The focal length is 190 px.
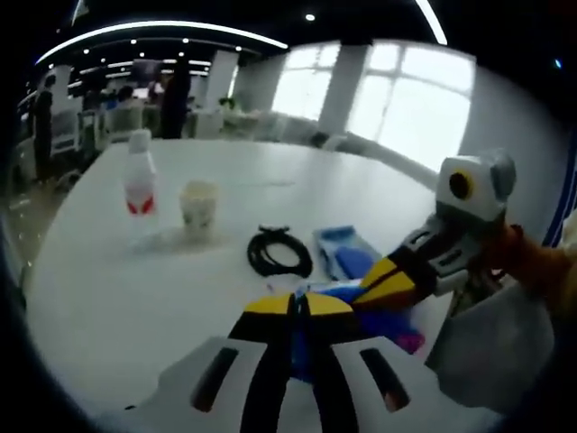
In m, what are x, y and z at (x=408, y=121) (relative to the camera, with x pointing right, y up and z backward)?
(1.473, 1.180, -2.001)

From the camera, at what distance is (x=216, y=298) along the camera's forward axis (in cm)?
21.1

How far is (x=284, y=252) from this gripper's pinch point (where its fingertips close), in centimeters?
20.4

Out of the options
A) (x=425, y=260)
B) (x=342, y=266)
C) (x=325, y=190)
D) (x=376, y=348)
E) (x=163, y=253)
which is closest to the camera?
(x=376, y=348)

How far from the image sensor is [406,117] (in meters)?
2.018

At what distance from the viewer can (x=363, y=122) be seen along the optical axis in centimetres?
253.2

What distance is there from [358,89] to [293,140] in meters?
1.349

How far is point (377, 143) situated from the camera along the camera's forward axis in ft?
7.891

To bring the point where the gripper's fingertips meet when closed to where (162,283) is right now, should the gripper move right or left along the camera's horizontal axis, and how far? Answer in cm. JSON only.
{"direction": "left", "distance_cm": 17.5}

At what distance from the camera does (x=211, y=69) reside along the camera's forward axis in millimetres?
3765

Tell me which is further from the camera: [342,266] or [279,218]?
[279,218]

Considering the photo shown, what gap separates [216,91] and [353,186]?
5.300m

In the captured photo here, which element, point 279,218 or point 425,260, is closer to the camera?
point 425,260

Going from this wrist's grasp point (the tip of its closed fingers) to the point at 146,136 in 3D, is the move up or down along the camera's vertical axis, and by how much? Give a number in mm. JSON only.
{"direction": "up", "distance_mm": 150}

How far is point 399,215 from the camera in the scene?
2.088 ft

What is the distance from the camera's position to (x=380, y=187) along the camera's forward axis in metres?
0.901

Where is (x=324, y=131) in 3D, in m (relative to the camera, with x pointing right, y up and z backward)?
(0.411, 1.197, -2.676)

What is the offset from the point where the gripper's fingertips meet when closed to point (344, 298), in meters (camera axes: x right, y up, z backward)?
(0.040, -0.016, -0.009)

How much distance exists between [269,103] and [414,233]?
15.927 feet

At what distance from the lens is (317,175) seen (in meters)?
0.772

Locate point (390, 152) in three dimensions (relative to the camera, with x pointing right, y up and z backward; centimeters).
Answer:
(126.5, 79.6, -226.9)

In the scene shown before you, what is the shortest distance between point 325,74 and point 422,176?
2.476 m

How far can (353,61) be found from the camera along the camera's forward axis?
2.331 m

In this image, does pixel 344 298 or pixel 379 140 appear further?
pixel 379 140

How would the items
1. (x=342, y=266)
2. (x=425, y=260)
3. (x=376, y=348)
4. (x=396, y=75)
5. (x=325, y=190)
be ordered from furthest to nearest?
(x=396, y=75) → (x=325, y=190) → (x=342, y=266) → (x=425, y=260) → (x=376, y=348)

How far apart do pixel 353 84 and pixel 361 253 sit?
3.057 meters

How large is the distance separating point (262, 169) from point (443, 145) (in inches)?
88.18
